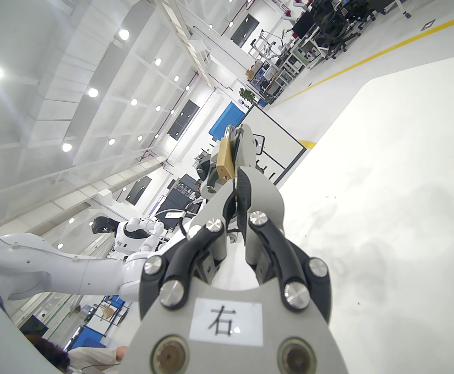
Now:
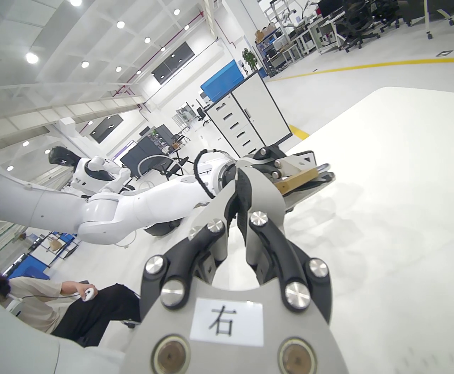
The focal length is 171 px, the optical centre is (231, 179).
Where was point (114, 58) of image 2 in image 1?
[134, 130]
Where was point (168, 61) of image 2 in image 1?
[179, 119]
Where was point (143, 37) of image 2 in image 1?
[154, 106]
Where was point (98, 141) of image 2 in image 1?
[133, 204]
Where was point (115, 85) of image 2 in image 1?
[139, 152]
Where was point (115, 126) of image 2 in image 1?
[145, 186]
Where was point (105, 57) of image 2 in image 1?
[127, 132]
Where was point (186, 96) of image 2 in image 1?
[200, 144]
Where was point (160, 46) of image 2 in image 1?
[170, 110]
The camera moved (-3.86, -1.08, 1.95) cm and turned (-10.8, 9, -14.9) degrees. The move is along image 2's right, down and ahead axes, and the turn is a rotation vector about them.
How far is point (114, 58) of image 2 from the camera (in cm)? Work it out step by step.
Same point in image 1: (134, 130)
Lens distortion: too large to triangulate
Depth by eye: about 443.3 cm
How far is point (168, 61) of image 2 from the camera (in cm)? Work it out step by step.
Same point in image 1: (179, 119)
Lens distortion: too large to triangulate
Depth by eye: about 573.2 cm
